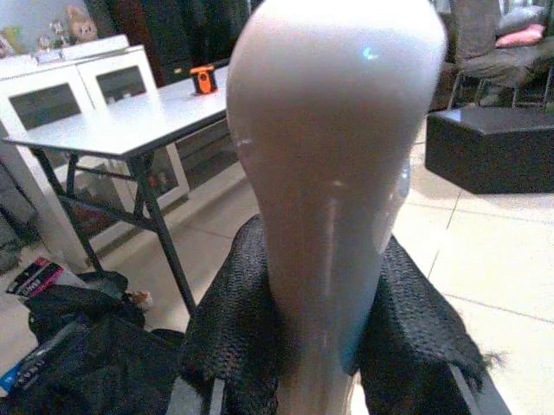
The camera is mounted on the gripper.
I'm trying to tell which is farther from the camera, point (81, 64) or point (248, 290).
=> Point (81, 64).
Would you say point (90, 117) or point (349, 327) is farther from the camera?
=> Point (90, 117).
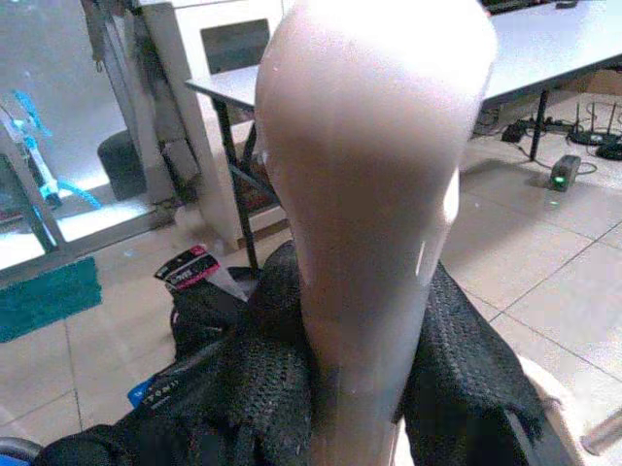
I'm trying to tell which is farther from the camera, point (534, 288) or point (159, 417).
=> Point (534, 288).
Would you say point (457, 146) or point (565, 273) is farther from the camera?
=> Point (565, 273).
